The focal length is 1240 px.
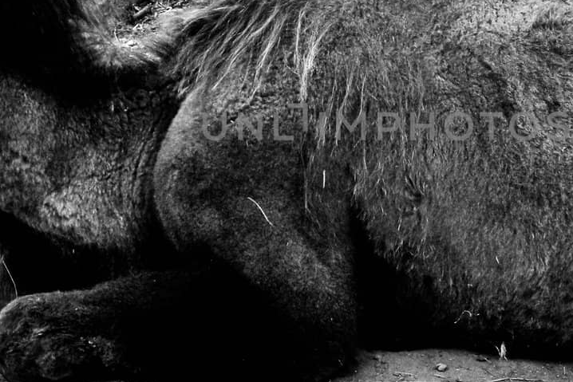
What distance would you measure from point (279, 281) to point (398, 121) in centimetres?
70

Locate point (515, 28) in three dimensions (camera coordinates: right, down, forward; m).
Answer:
(0.81, -0.58, 4.31)

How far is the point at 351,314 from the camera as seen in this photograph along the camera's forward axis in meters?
4.40

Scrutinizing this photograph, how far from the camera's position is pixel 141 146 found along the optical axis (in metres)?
4.72

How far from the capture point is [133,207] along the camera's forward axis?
15.3 feet

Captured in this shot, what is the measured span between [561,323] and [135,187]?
1.64 m

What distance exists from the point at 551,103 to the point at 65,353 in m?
1.88

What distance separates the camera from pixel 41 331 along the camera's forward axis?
4.35m

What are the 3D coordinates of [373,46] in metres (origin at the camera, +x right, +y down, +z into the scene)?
(0.31, -0.52, 4.42)

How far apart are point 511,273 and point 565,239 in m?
0.23

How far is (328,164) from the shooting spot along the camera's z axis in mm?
4410

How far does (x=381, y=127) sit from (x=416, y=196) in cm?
28

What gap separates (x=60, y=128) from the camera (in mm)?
4751

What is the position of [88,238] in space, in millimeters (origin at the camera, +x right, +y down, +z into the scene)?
(-738, 174, 4730)

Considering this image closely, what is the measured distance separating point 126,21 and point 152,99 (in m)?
2.81

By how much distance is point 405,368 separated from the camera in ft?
14.5

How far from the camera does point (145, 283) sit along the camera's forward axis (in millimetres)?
4424

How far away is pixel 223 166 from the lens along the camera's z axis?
440 cm
